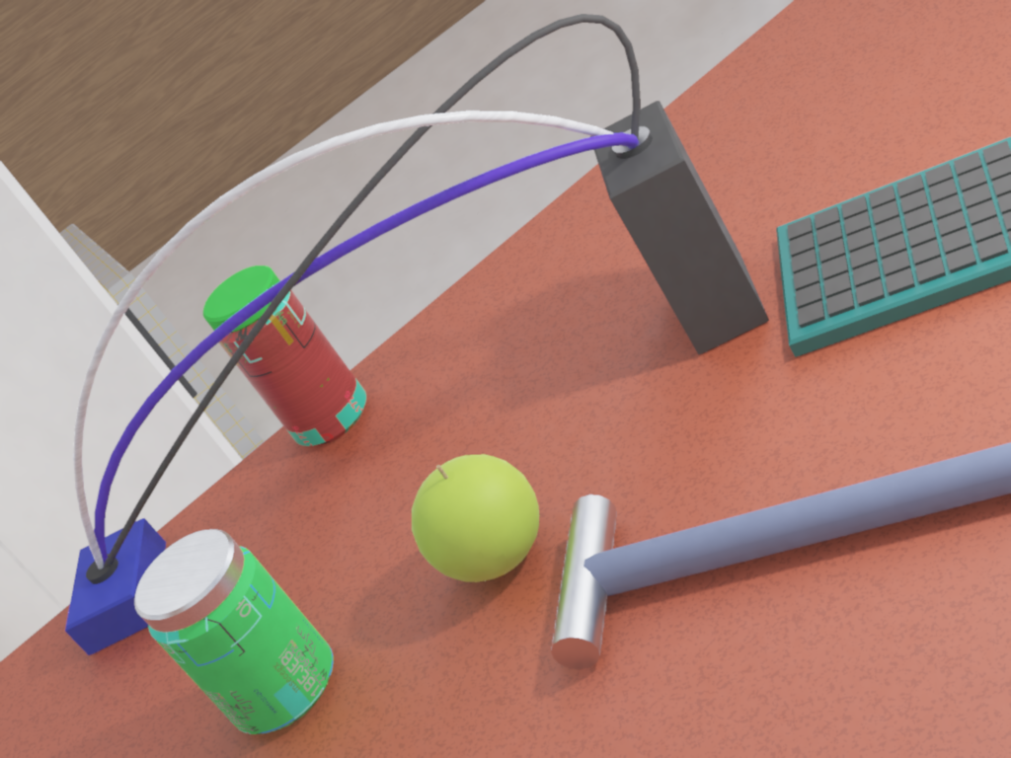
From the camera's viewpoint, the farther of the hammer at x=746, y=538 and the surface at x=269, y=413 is the surface at x=269, y=413.
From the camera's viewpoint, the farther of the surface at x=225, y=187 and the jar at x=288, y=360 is the surface at x=225, y=187.
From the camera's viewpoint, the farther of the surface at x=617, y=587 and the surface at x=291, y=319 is the surface at x=291, y=319.
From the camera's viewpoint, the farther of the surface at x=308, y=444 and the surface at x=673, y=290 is the surface at x=308, y=444.
